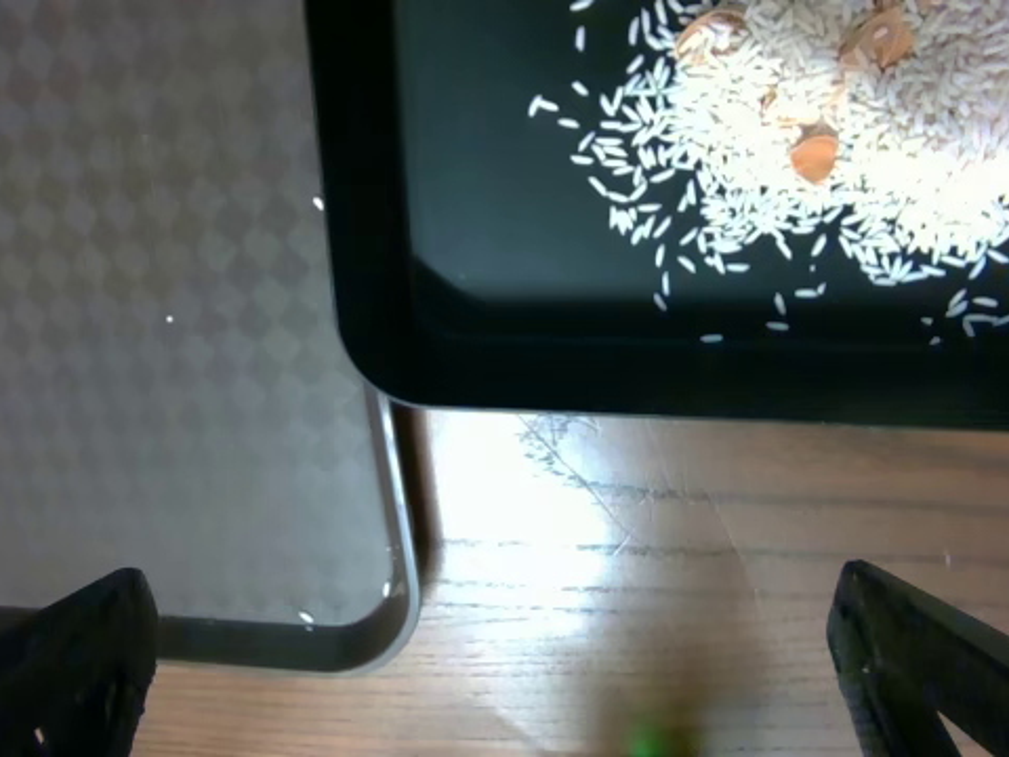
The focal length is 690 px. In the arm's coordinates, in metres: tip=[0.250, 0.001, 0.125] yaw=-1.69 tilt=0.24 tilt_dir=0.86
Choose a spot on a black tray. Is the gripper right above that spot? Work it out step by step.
Black tray: pixel (497, 314)
Going straight down, the gripper lands at: (560, 378)
Offset right in the picture ≈ -0.024 m
Offset up in the picture ≈ 0.014 m
Picture right, in the arm's axes = (cos(yaw), sin(yaw)) = (cos(-1.69), sin(-1.69)) = (-0.119, -0.993)
Picture up, in the arm's axes = (-sin(yaw), cos(yaw)) = (0.993, -0.119)
Move = offset right × picture right + offset up × picture up = -0.024 × (-0.119, -0.993) + 0.014 × (0.993, -0.119) = (0.017, 0.022) m
Target = tip + move = (0.250, 0.001) + (0.017, 0.022) = (0.267, 0.023) m
Distance to move = √(0.017² + 0.022²) = 0.028 m
Lined up (within 0.02 m)? 0.028 ≥ 0.02, so no
